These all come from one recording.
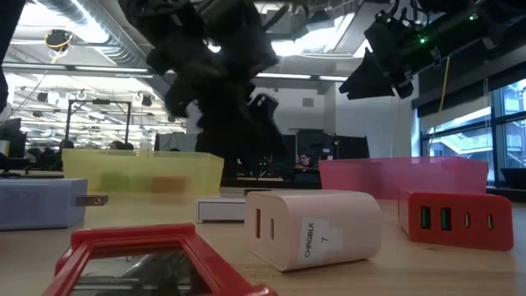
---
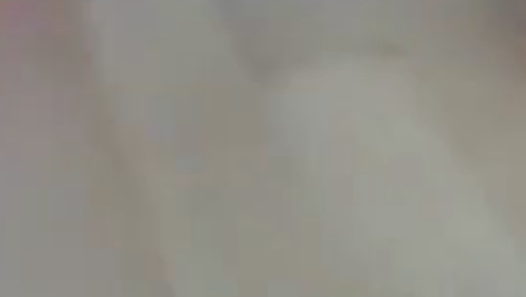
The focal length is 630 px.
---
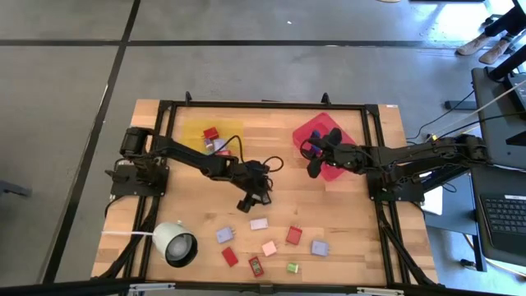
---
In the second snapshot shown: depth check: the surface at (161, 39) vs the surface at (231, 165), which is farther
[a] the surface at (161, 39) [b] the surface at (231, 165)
[a] the surface at (161, 39)
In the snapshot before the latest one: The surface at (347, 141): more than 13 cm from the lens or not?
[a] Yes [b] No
[a] Yes
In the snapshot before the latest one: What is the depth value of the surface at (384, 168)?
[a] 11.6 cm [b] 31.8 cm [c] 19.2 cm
[c] 19.2 cm
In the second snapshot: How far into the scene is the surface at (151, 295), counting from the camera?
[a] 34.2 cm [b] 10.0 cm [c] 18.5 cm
[c] 18.5 cm
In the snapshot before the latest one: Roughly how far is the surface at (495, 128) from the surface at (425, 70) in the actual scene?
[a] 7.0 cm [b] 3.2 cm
[b] 3.2 cm
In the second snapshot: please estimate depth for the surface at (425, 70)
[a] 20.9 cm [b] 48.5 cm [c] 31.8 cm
[a] 20.9 cm
